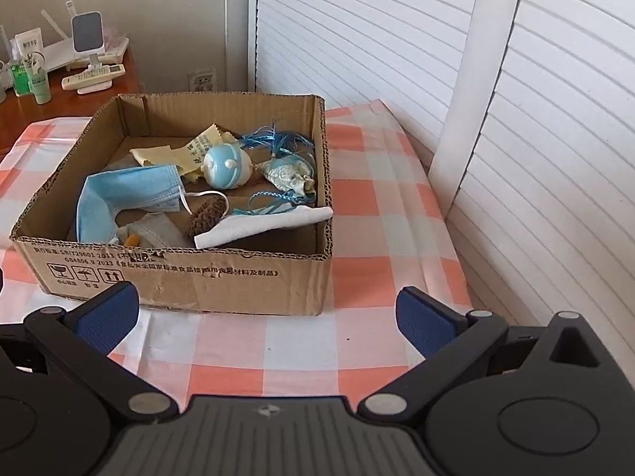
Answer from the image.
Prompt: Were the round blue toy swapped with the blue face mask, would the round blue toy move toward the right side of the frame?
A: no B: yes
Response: A

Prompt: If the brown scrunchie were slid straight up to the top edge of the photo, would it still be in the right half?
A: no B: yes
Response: A

